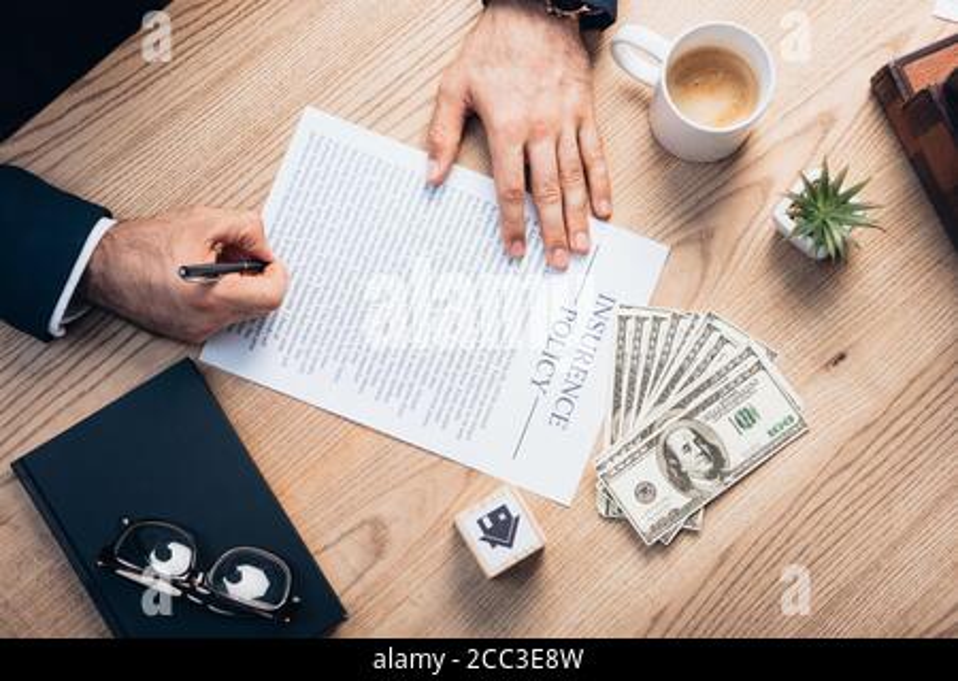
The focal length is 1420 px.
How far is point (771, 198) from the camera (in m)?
1.083
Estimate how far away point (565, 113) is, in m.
1.081
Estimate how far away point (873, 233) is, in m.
1.079
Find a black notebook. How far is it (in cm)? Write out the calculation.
Position in the image: (171, 488)
Opposite edges: (64, 433), (328, 628)
Size in pixels = √((328 - 64)² + (628 - 433)²) = 328 px
Real size ≈ 24.1 cm
Depth = focal length × real size / size in pixels = 1420 × 24.1 / 328 = 104.3 cm
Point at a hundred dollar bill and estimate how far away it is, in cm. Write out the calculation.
Position in the image: (701, 450)
Opposite edges: (620, 507), (784, 388)
Size in pixels = √((784 - 620)² + (507 - 388)²) = 203 px
Real size ≈ 15.2 cm
Depth = focal length × real size / size in pixels = 1420 × 15.2 / 203 = 106.3 cm
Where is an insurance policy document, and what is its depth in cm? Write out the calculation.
Position in the image: (437, 309)
Opposite edges: (267, 216), (603, 407)
Size in pixels = √((603 - 267)² + (407 - 216)²) = 386 px
Real size ≈ 29.1 cm
Depth = focal length × real size / size in pixels = 1420 × 29.1 / 386 = 107.1 cm
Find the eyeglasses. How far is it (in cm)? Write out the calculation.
Position in the image: (209, 588)
Opposite edges: (105, 547), (299, 601)
Size in pixels = √((299 - 105)² + (601 - 547)²) = 201 px
Real size ≈ 14.6 cm
Depth = focal length × real size / size in pixels = 1420 × 14.6 / 201 = 103.1 cm
